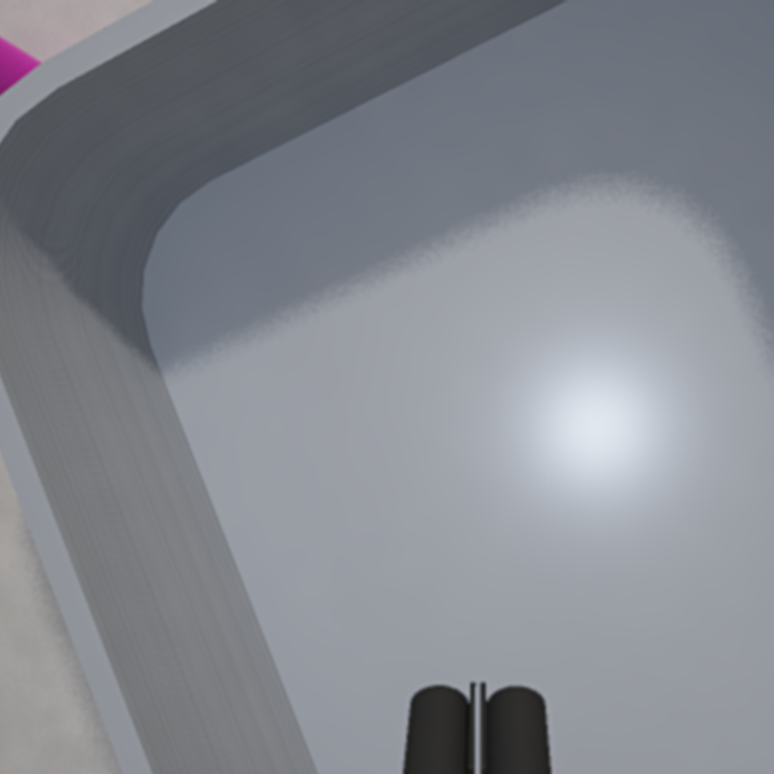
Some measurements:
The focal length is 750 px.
What's the approach-axis offset to the bin located at <547, 416> from the fingertips (centimetres)?
=> about 11.8 centimeters
Sighting down the gripper, is the bin located at <547, 416> within 1 centimeter of that line?
=> nope
So is point <716, 312> left of the fingers, or right of them?
=> right
Point <64, 712>: left or right of the hand?
=> left
Determine the axial distance between the fingertips and point <716, 312>. In centimetres, please.
=> about 12.6 centimeters
Which direction along the image's vertical axis must the gripper shift to point at point <716, 312>?
=> up
